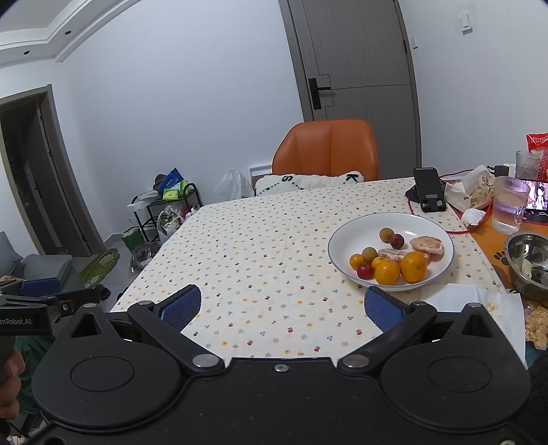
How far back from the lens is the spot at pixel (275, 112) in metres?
1.79 meters
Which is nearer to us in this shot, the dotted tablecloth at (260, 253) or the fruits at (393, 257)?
The fruits
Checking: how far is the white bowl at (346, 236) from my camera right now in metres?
0.45 meters
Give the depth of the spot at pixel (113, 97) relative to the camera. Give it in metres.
1.79 meters
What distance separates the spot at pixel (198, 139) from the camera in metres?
1.95 meters
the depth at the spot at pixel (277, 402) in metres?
0.04 meters
